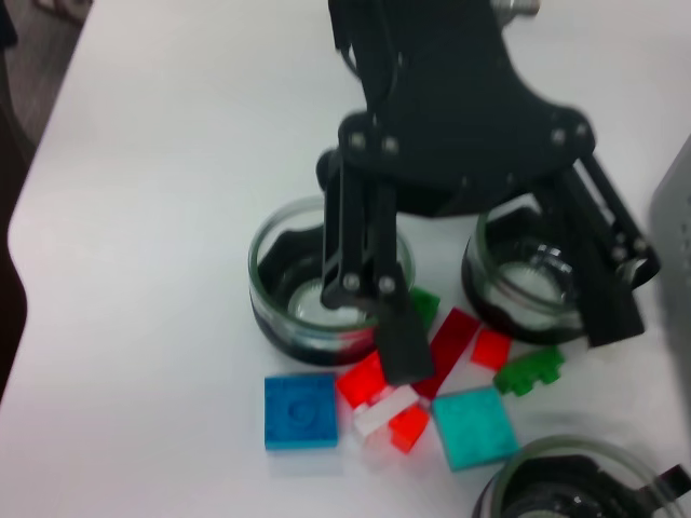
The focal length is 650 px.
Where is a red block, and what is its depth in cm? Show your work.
Position in the image: (455, 335)
Opposite edges: (419, 392), (467, 315)
Apparent span = sqrt((467 - 419)**2 + (392 - 315)**2) = 91 px
Physical span ~ 4.5 cm
Distance = focal length * physical span / apparent span = 650 * 4.5 / 91 = 32.1 cm
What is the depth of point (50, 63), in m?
1.483
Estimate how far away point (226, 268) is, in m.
0.339
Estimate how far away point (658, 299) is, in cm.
34.4
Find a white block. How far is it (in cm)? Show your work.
Position in the image: (378, 416)
Opposite edges: (355, 430), (414, 391)
Apparent span = sqrt((414 - 355)**2 + (430 - 391)**2) = 71 px
Physical span ~ 3.3 cm
Distance = focal length * physical span / apparent span = 650 * 3.3 / 71 = 30.2 cm
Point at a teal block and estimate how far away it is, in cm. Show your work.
Position in the image: (473, 425)
Opposite edges: (464, 393), (486, 463)
Apparent span = sqrt((486 - 464)**2 + (463 - 393)**2) = 73 px
Physical span ~ 3.2 cm
Distance = focal length * physical span / apparent span = 650 * 3.2 / 73 = 28.5 cm
